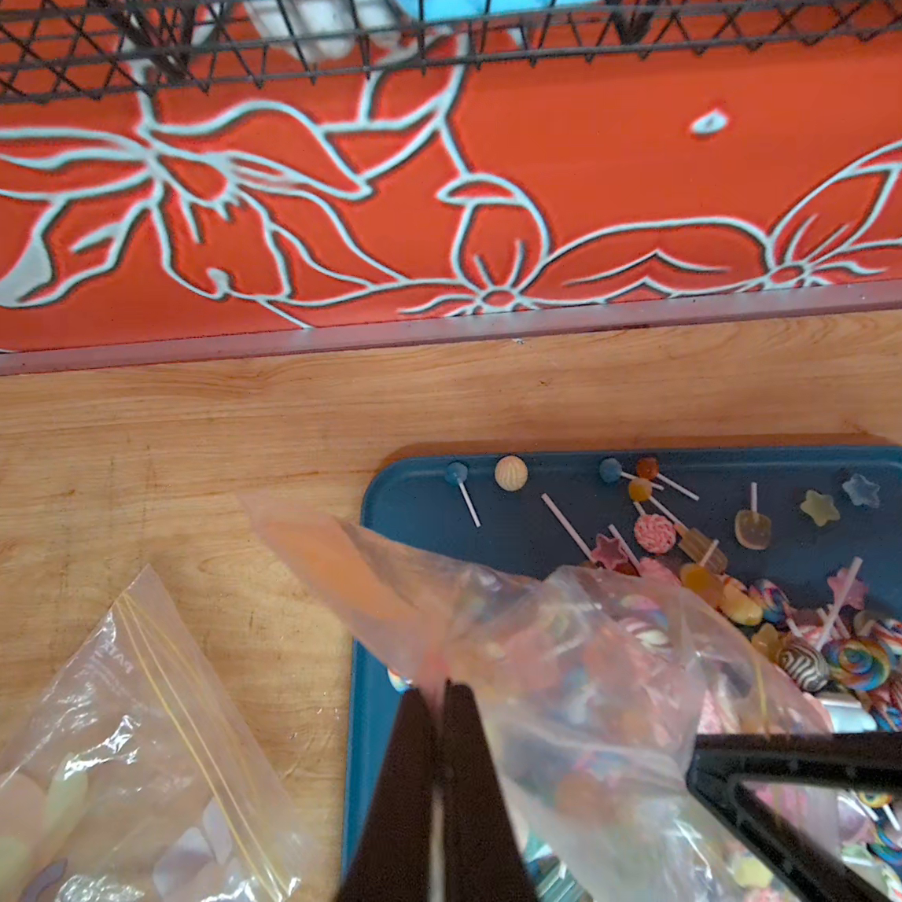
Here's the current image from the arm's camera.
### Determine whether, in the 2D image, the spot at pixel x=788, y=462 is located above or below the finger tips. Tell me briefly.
In the 2D image, the spot at pixel x=788, y=462 is above the finger tips.

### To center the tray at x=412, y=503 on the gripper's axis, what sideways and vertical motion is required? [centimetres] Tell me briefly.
Move 1.1 centimetres to the left and 12.0 centimetres down.

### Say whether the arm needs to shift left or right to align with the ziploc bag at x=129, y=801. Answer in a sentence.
The lateral correction needed for the ziploc bag at x=129, y=801 is to the left.

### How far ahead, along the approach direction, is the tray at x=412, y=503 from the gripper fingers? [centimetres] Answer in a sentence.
Counting only the direction the gripper points, the tray at x=412, y=503 is ahead of the jaw tips by 22.7 centimetres.

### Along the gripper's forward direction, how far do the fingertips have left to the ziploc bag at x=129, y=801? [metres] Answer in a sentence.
Along where the gripper points, the separation between its tips and the ziploc bag at x=129, y=801 is 0.106 metres.

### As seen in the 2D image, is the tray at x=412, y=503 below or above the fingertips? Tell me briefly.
The tray at x=412, y=503 appears above the fingertips in the 2D image.

